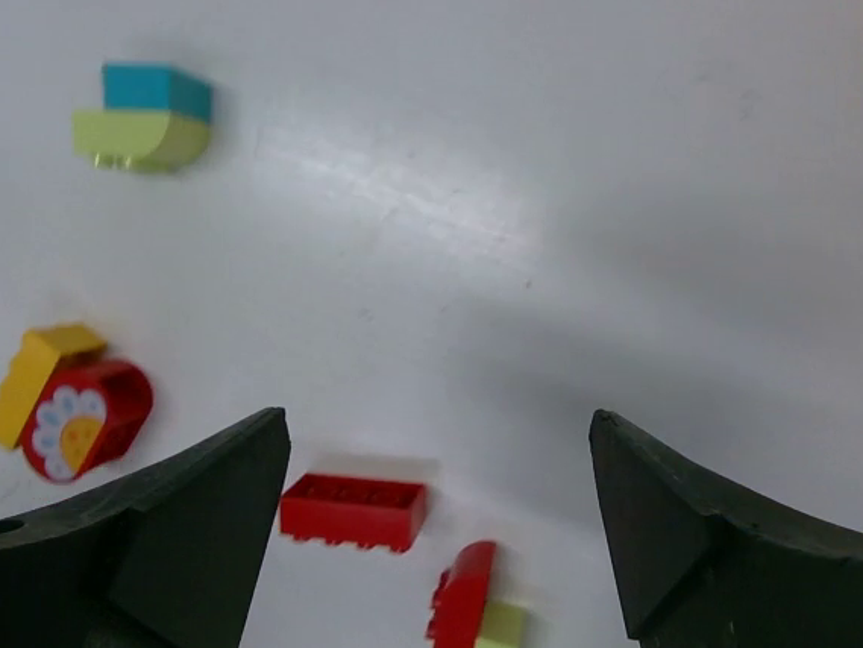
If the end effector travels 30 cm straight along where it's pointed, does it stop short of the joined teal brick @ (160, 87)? No.
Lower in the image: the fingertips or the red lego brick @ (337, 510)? In the image, the red lego brick @ (337, 510) appears lower than the fingertips.
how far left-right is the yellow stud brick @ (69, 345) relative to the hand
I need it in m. From here, 0.187 m left.
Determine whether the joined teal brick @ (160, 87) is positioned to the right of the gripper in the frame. No.
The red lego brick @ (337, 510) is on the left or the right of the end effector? left
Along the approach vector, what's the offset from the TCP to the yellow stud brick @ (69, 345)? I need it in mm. Around 104 mm forward.
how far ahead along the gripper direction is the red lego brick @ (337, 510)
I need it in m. Looks like 0.036 m.
